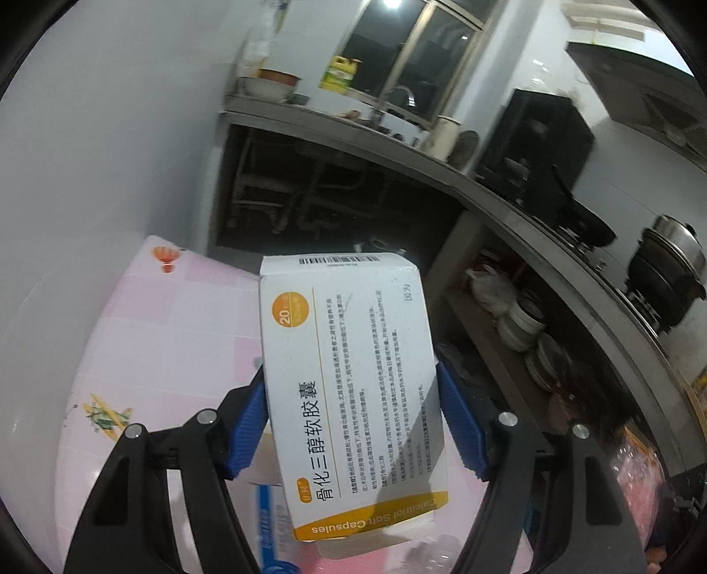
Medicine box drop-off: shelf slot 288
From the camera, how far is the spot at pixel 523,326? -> about 793 mm
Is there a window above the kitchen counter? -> Yes, there is a window above the counter.
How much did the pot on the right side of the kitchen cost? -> The photo can't tell us what the pot cost.
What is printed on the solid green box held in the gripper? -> The box held in the gripper isn't green; it is mostly white with orange-yellow parts and printed text.
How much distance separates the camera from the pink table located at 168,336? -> about 303 mm
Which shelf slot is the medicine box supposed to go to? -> The medicine box should go to shelf slot 288.
